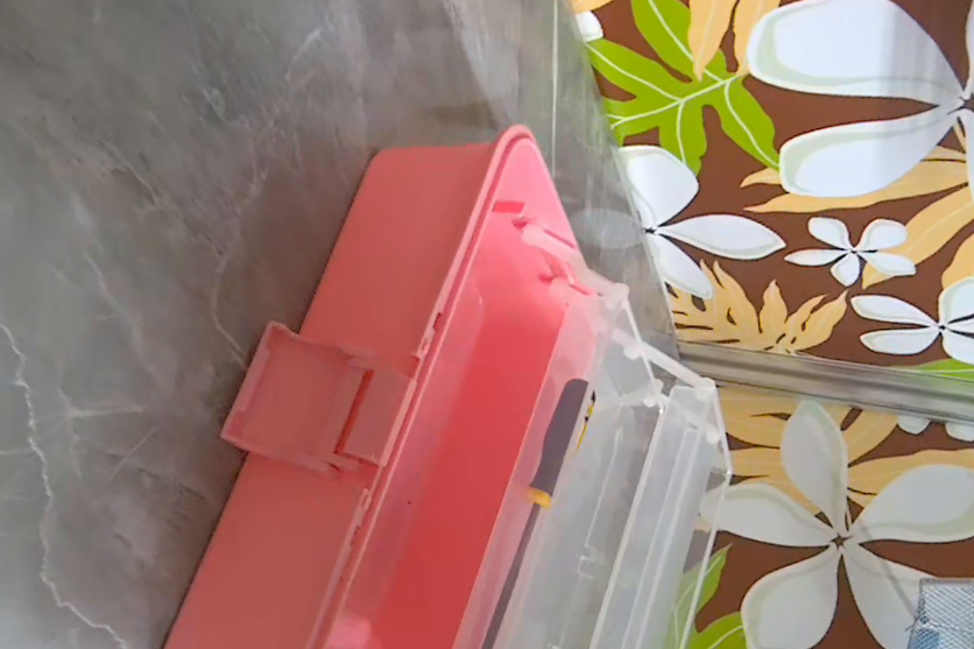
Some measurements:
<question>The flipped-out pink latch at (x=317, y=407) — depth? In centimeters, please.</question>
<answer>29.7cm</answer>
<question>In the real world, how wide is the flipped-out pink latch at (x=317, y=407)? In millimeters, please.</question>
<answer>46mm</answer>
